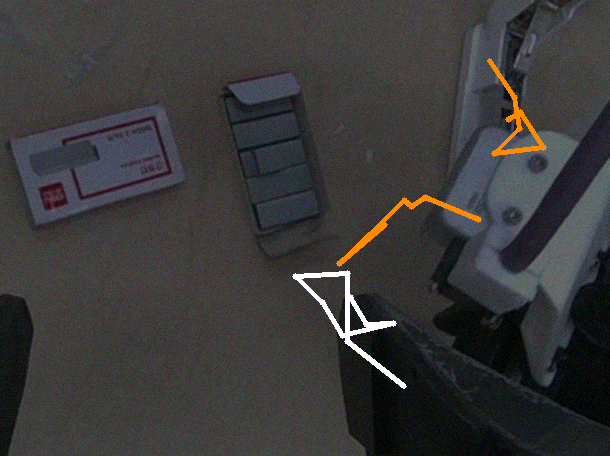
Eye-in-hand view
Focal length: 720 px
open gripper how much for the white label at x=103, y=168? 0.04 meters.
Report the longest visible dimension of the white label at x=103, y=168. 0.07 meters.
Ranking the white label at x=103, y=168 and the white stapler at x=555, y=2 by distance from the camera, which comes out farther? The white stapler.
